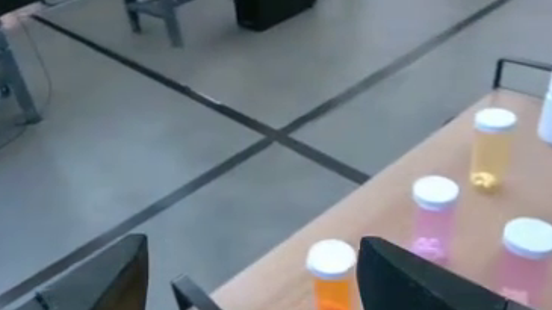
If the gripper is at the image centre, which way, left or right, must it move in the image to reach the placed bottle at (495, 120)?
=> Right
If the white cap at (330, 260) were nudged slightly to the right from the camera's view, would the white cap at (330, 260) and the pink bottle at (533, 238) end up closer together or further apart?
=> Closer together
If I put my fingers on the right side of the pink bottle at (533, 238), from the camera's view, are they between the pink bottle at (533, 238) and the white cap at (330, 260)?
=> No
With a gradient filter shading the lower part of the frame, which of the pink bottle at (533, 238) or the placed bottle at (495, 120) receives heavier shading?
=> The pink bottle
